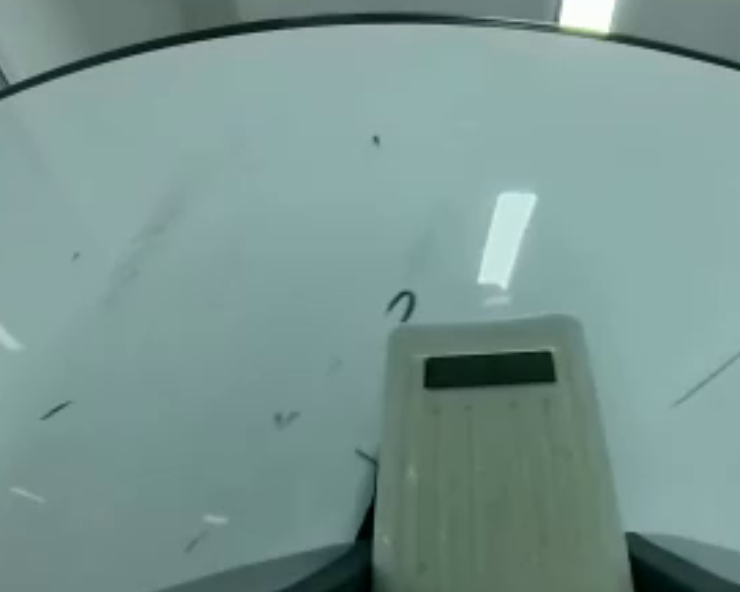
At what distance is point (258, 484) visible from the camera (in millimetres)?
111

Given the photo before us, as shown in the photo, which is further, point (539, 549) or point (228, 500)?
point (228, 500)

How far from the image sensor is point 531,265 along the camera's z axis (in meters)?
0.147

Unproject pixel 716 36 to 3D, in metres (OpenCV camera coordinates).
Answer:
(1.530, -1.342, 1.383)

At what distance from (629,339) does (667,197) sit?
0.096 metres

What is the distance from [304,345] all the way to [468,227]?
0.257 ft

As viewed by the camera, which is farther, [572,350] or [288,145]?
[288,145]

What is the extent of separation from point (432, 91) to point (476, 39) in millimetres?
106

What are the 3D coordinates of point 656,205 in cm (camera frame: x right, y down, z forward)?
(13.2, -4.8, 16.3)

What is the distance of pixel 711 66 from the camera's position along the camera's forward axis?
282 millimetres

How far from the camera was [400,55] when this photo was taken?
0.279 meters

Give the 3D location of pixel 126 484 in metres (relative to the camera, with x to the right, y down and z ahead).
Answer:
(-0.076, 0.053, 0.115)

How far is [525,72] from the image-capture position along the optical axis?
0.256 m

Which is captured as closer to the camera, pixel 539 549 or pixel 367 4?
pixel 539 549

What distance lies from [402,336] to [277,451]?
1.93 inches

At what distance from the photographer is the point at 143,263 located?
0.172 meters

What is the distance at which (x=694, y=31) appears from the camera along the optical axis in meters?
1.406

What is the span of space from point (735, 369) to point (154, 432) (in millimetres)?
200

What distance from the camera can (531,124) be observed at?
0.211 meters

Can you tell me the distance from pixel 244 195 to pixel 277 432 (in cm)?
11.5

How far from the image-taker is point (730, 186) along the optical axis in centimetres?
17.1

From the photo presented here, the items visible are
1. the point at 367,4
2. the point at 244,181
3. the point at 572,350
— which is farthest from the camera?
the point at 367,4

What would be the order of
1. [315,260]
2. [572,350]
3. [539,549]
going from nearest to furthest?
[539,549] → [572,350] → [315,260]
